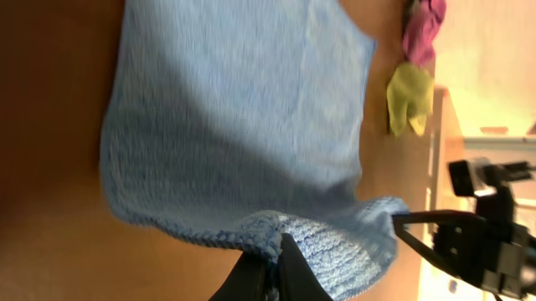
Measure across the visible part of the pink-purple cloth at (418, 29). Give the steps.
True span ≈ 5.7 cm
Edge pixels: (407, 27), (436, 34)
Span in pixels = √((436 − 407)² + (34 − 27)²) = 30 px
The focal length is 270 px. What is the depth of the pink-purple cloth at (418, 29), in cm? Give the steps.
Depth = focal length × true span / span in pixels = 270 × 5.7 / 30 = 51.3 cm
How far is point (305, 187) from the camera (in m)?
0.250
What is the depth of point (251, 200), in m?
0.191
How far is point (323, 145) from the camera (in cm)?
27.4
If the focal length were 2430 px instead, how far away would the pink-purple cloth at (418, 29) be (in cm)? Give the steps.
Depth = focal length × true span / span in pixels = 2430 × 5.7 / 30 = 461.7 cm
